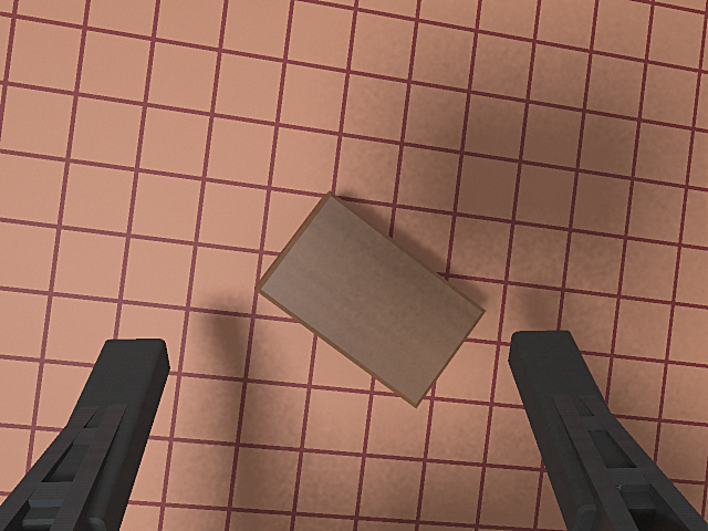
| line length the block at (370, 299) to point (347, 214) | 21 millimeters. |
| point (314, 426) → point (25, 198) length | 94 millimeters. |
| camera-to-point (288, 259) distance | 157 millimeters. |
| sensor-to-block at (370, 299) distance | 160 millimeters. |
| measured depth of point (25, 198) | 170 millimeters. |
